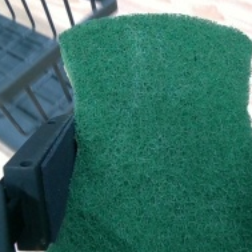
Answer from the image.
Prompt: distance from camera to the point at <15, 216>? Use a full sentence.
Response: The estimated depth of the point at <15, 216> from the camera is 6.7cm.

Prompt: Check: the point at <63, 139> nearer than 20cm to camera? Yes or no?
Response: Yes.

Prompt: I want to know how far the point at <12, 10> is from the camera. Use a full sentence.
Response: The distance from the camera to the point at <12, 10> comes out to 36.3cm.

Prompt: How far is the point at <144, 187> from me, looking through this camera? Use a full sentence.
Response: Measured from the camera, the point at <144, 187> is 7.8cm away.

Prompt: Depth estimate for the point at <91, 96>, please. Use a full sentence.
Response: The image puts the point at <91, 96> at a depth of 8.8cm.

